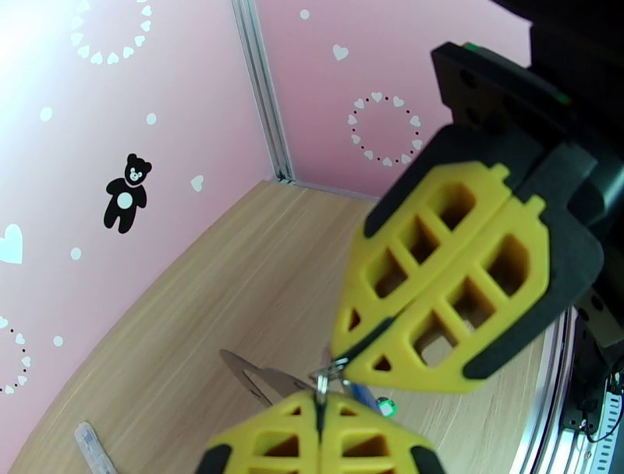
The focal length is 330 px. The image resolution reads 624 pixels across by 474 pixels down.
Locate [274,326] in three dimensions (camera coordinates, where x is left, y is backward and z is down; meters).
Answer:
(0.070, -0.489, 0.124)

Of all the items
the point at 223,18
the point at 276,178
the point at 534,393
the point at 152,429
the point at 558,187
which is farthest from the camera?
the point at 276,178

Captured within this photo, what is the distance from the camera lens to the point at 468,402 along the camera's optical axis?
34.3cm

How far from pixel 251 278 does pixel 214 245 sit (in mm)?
145

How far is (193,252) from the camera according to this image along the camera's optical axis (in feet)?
2.162

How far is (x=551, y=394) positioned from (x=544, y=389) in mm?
15

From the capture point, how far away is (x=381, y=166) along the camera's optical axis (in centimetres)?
71.6

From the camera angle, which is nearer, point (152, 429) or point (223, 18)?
point (152, 429)

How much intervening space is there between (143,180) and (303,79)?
0.410m

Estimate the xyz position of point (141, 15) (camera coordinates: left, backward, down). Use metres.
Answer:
(0.342, -0.420, -0.437)

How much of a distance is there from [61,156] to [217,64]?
396 millimetres

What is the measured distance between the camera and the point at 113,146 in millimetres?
479

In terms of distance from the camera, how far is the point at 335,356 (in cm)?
8.3

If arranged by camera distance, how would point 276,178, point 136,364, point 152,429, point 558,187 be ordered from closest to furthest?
point 558,187 → point 152,429 → point 136,364 → point 276,178

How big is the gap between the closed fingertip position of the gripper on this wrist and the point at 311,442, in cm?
2.7

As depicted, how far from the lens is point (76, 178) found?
43.0cm

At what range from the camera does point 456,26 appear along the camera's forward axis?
1.399ft

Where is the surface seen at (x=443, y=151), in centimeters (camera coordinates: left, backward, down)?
(-3.0, -7.4, -2.3)

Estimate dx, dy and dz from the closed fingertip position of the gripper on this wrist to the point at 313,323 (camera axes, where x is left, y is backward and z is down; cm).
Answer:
(1.3, -39.2, 6.9)

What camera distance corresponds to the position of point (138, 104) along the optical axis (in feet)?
1.627

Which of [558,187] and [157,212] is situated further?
[157,212]

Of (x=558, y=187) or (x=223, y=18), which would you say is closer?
(x=558, y=187)

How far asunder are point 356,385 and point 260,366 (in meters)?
0.385

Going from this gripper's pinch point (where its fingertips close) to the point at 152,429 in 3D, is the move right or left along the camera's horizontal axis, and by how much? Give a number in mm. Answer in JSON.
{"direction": "left", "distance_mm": 251}

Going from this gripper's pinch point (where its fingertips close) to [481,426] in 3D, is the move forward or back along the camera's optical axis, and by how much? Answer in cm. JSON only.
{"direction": "forward", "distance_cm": 22.3}

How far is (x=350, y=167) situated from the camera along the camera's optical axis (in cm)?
76.5

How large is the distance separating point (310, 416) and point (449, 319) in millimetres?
42
